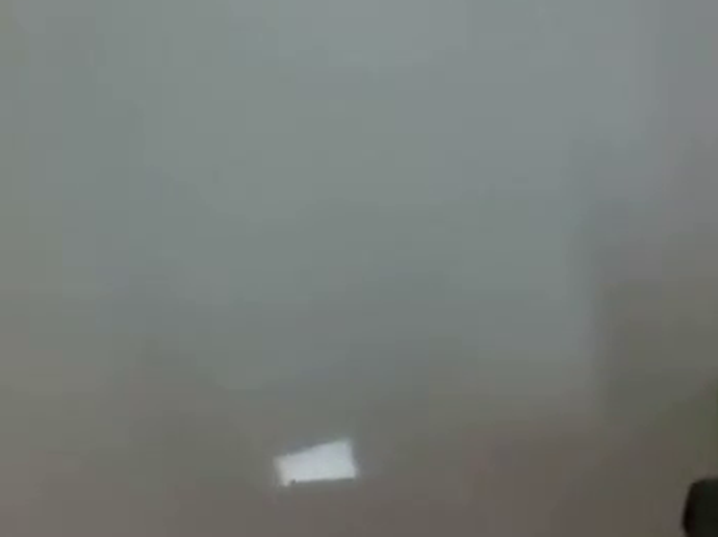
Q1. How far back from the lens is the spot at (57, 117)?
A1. 5.2 in

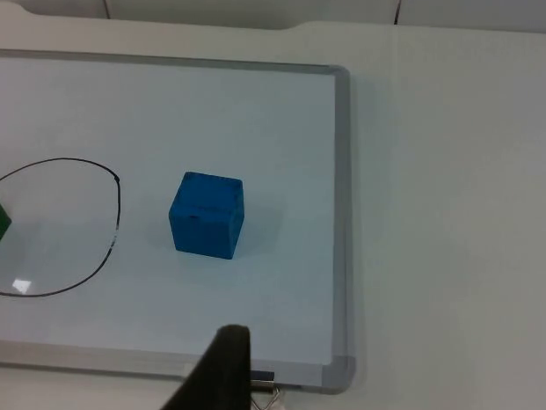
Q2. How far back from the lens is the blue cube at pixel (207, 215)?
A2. 16.7 in

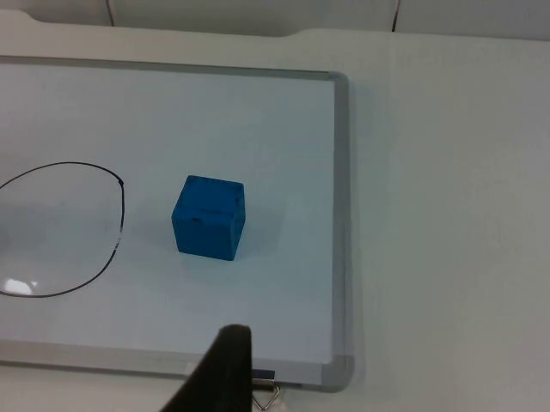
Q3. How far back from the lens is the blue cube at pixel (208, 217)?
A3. 16.7 in

